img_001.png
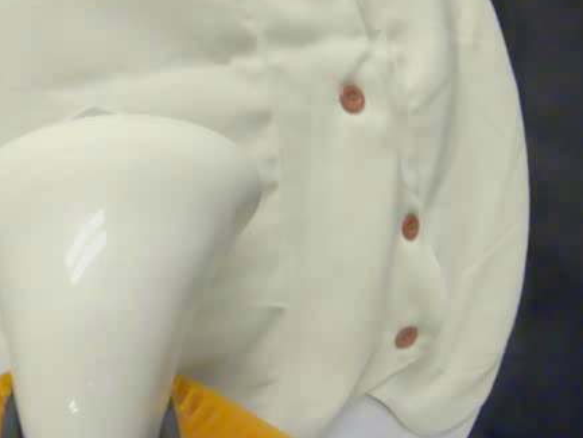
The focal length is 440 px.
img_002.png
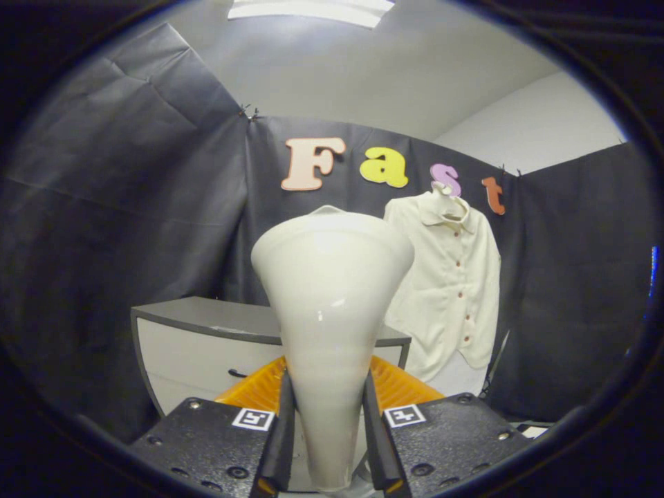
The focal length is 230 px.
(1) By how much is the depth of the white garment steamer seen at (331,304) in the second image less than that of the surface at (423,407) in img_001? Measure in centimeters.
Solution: 19.1cm
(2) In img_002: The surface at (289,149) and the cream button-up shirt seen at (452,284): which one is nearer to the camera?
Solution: The cream button-up shirt seen at (452,284)
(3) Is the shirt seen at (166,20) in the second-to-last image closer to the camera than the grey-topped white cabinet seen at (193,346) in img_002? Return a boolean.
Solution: True
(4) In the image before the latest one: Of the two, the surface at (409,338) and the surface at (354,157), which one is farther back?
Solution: The surface at (409,338)
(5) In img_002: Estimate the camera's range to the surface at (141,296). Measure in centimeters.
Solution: 44.1cm
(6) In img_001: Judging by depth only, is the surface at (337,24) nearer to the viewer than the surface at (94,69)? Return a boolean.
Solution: False
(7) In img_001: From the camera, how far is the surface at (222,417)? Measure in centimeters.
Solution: 11.5cm
